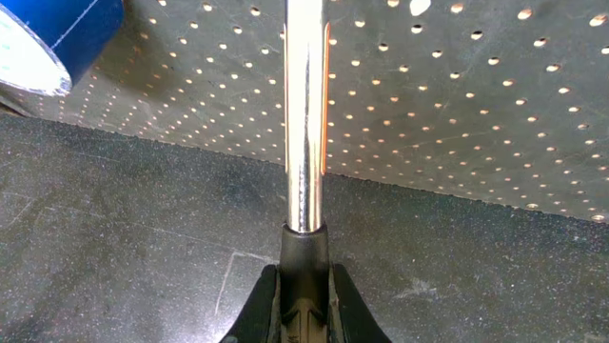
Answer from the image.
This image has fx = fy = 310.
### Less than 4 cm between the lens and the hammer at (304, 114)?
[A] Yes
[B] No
[B] No

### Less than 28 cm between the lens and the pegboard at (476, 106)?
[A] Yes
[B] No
[A] Yes

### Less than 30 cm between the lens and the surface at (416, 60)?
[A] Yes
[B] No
[A] Yes

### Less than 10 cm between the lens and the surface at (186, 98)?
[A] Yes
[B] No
[B] No

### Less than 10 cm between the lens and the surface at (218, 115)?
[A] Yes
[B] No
[B] No

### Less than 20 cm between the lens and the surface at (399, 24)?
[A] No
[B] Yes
[B] Yes

